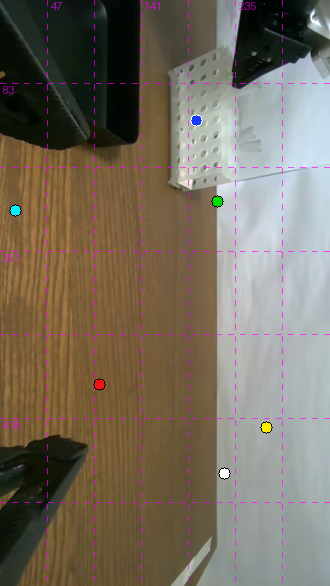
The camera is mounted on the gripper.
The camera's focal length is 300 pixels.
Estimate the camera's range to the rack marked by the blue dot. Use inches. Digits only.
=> 17.7
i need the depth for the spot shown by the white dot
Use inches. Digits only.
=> 24.5
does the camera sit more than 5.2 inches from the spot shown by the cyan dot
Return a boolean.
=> true
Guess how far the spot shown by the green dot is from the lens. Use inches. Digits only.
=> 24.8
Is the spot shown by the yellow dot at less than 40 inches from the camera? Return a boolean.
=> true
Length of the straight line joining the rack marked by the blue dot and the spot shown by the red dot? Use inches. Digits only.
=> 15.8
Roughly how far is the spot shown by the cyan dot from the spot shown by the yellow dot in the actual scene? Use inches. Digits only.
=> 22.2
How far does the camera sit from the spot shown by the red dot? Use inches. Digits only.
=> 13.7
